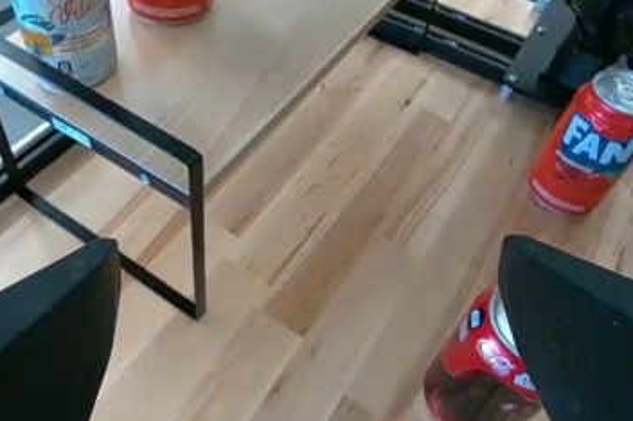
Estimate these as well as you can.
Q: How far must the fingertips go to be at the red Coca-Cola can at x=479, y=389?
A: Around 28.3cm
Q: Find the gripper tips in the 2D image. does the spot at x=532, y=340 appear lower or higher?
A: Lower
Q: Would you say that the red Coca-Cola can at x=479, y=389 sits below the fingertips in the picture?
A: Yes
